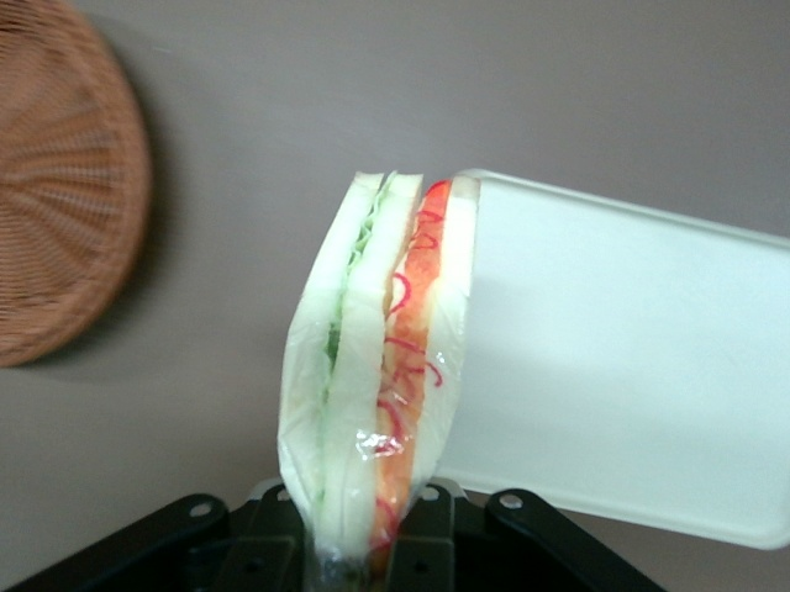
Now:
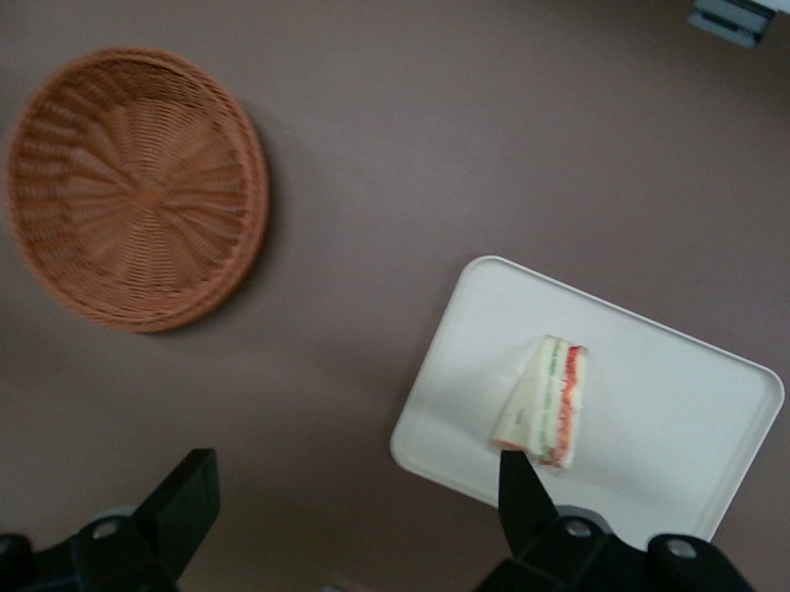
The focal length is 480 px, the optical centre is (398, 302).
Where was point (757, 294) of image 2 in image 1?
out of view
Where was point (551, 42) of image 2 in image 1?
out of view
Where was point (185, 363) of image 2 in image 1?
[90, 396]
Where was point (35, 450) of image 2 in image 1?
out of view
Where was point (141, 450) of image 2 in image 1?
[56, 523]
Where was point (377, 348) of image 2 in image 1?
hidden
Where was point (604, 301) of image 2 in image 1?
[634, 207]
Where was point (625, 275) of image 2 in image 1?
[656, 168]
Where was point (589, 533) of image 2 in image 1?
on the gripper
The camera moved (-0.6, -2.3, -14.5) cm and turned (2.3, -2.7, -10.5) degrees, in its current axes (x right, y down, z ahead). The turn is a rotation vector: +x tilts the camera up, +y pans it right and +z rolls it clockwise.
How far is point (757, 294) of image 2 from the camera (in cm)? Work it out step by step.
In image 1: out of view, so can't triangulate
Depth ≈ 51.7 cm
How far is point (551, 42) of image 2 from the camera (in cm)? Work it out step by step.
In image 1: out of view, so can't triangulate
Depth ≈ 51.0 cm
